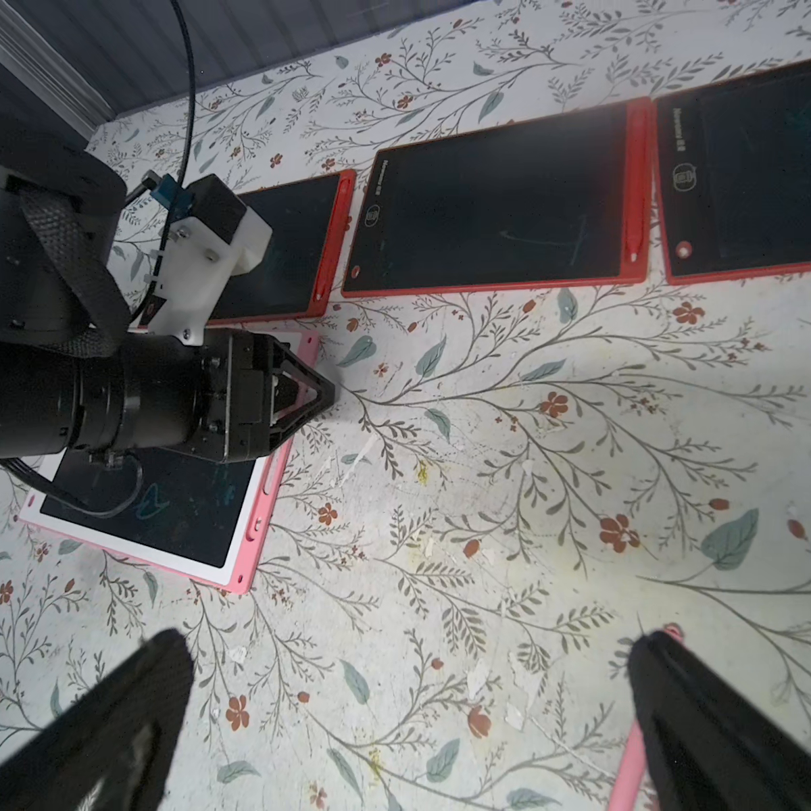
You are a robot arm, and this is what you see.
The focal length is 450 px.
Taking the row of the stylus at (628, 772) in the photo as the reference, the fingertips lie above it.
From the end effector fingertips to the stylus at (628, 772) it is 17.7cm.
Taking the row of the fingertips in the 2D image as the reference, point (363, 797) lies below it.
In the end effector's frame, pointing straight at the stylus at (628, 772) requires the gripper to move down.
